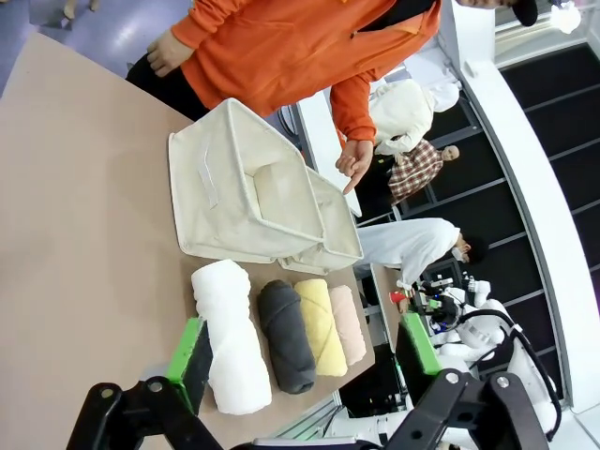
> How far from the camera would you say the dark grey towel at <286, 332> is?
Approx. 22.9 in.
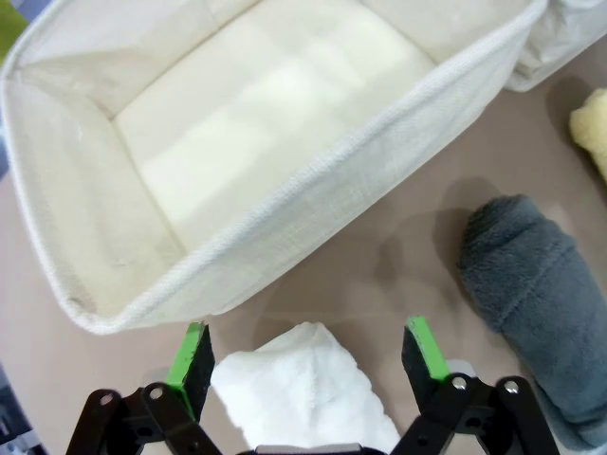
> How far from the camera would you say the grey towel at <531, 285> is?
Approx. 6.3 in.
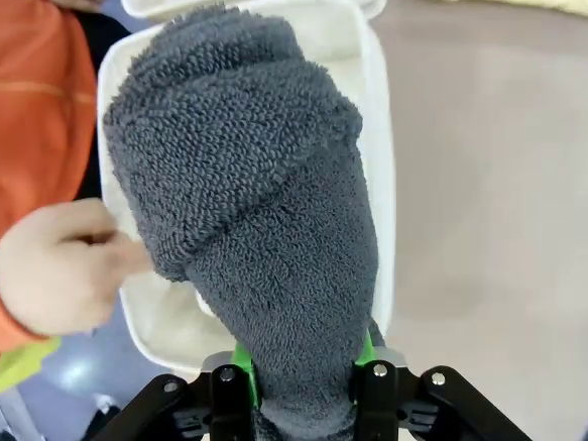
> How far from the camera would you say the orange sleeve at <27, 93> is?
Approx. 14.9 in.
